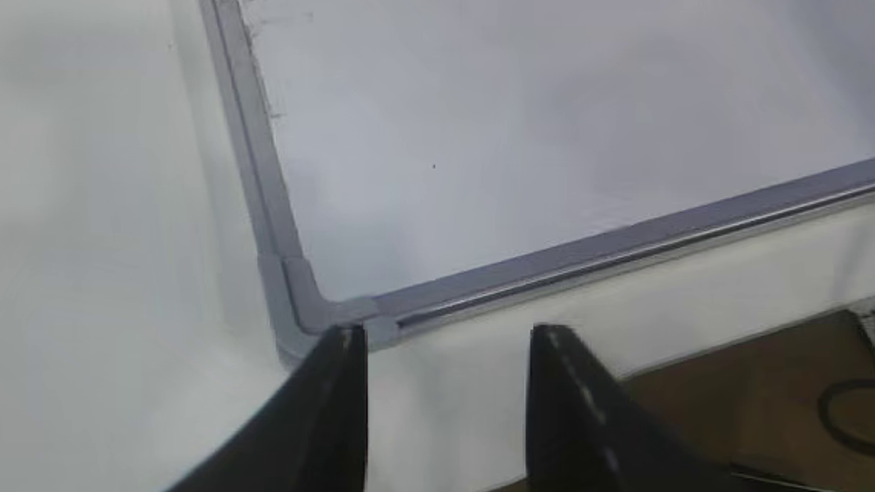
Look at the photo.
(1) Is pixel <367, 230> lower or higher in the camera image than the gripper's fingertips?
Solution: higher
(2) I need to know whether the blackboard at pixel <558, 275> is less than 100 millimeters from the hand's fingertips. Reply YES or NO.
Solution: NO
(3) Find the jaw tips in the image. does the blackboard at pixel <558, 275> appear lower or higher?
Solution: higher
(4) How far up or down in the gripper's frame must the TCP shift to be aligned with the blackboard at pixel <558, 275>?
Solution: 80 millimeters down
